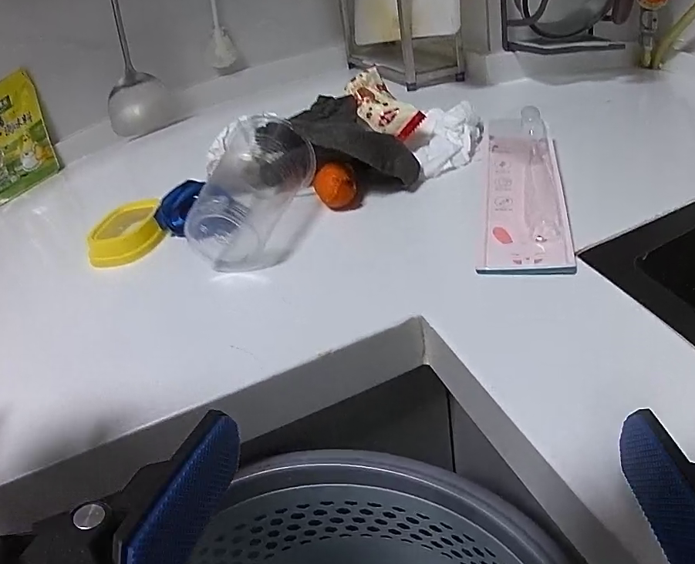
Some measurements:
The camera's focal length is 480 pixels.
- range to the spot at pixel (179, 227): 33 cm
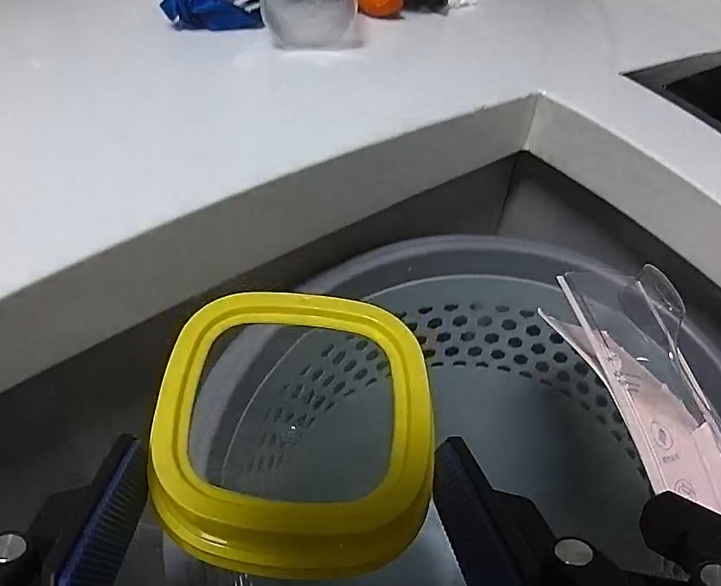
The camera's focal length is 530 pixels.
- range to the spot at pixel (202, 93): 22 cm
